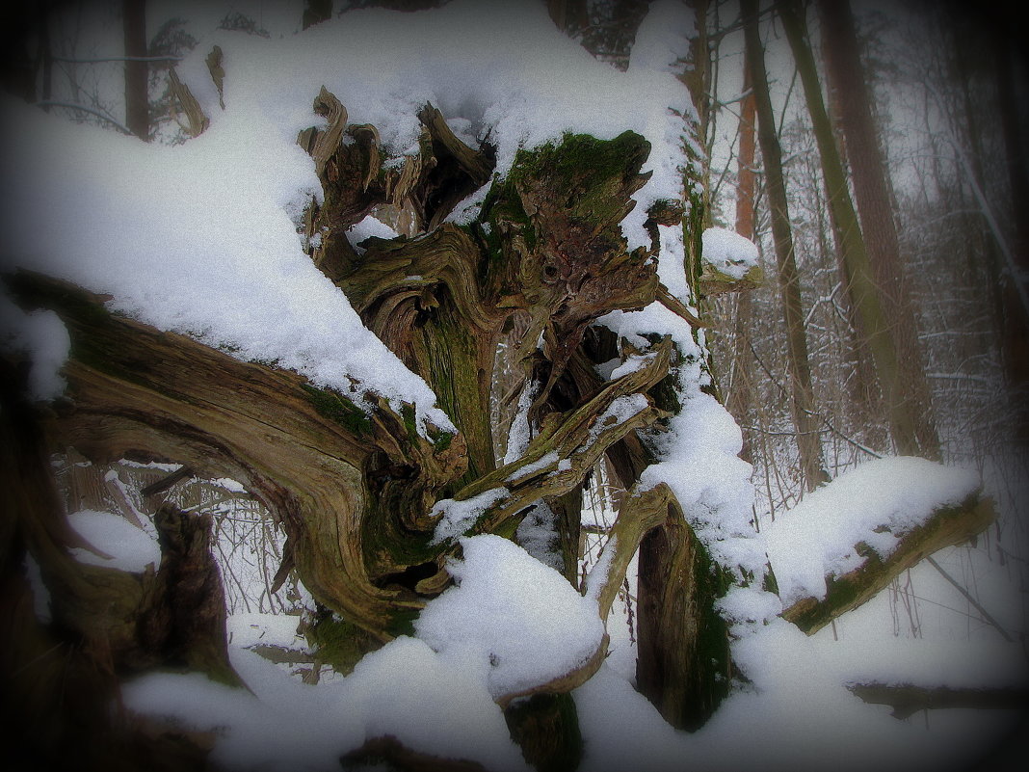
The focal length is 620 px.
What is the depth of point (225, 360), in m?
1.029
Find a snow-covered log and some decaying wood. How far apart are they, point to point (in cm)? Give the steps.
Snow-covered log: at (869, 533), depth ≈ 157.7 cm
Decaying wood: at (250, 442), depth ≈ 107.5 cm
Offset in the image plane ≈ 139.1 cm
Depth offset = 157.7 - 107.5 = 50.2 cm
Distance = √(offset in the image plane² + depth offset²) = √(139.1² + 50.2²) = 147.9 cm
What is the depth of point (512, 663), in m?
1.059
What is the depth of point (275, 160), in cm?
122.0
